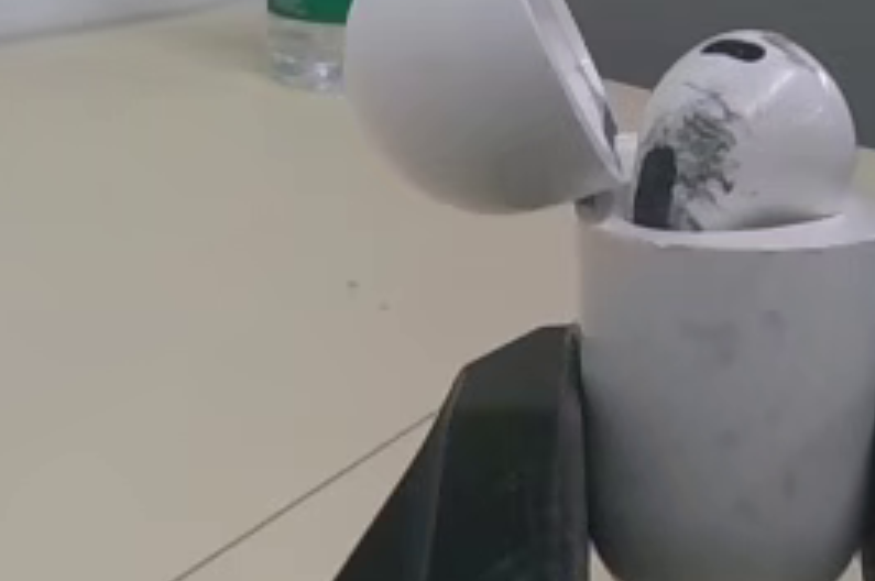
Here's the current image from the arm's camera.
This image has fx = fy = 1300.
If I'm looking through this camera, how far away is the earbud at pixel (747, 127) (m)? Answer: Around 0.080 meters
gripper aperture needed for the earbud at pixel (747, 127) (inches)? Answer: Around 0.5 inches
